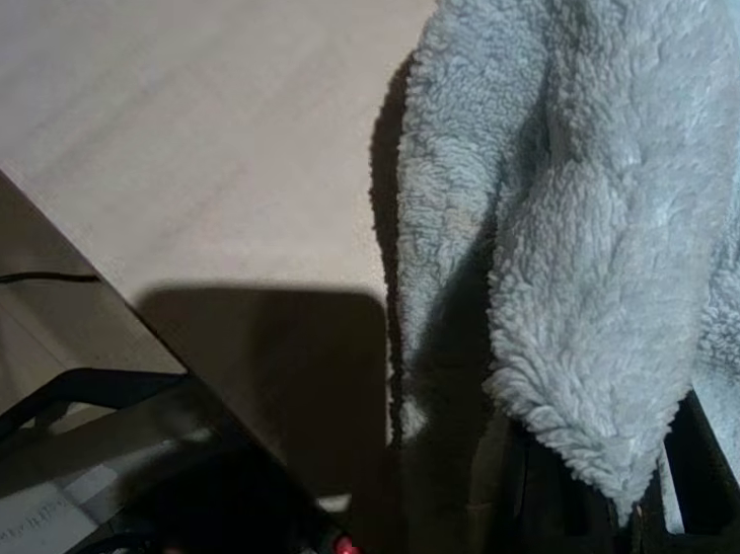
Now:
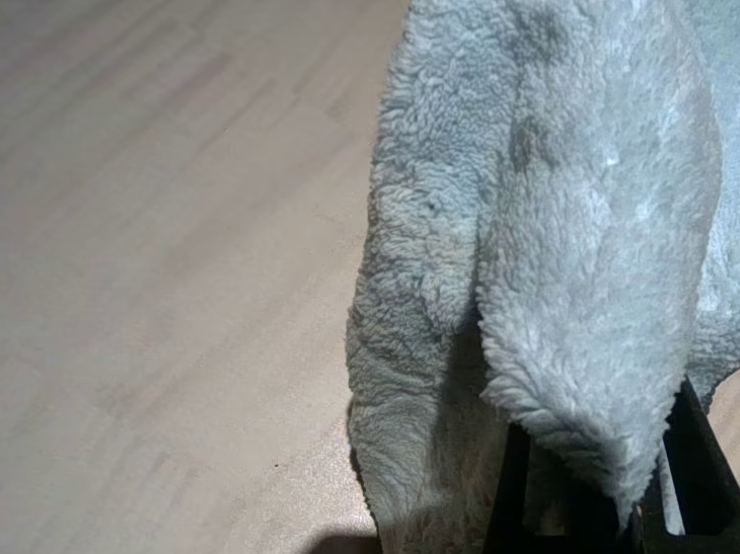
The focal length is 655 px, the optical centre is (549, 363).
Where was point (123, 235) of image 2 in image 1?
out of view
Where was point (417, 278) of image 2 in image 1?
moved
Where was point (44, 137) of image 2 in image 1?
out of view
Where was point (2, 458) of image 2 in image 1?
[191, 141]
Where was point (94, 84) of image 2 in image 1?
out of view
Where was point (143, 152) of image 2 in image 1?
out of view
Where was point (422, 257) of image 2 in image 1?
moved
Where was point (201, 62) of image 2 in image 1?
out of view
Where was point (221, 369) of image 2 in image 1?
hidden
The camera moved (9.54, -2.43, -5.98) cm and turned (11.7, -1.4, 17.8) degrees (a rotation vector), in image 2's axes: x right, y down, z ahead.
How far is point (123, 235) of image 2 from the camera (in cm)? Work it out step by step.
Same point in image 1: out of view, so can't triangulate
Estimated depth ≈ 23.5 cm
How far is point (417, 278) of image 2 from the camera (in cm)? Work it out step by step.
Same point in image 1: it moved, so can't triangulate
Estimated depth ≈ 11.8 cm
